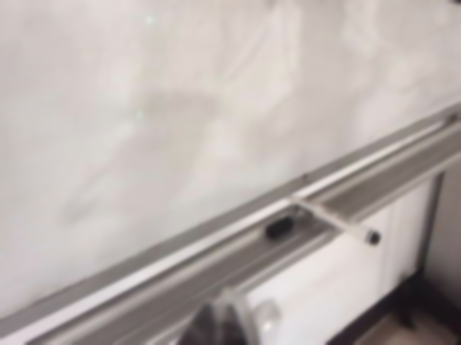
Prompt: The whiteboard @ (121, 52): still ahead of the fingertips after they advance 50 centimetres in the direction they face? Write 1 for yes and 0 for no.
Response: 0

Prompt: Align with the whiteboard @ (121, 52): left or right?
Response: left

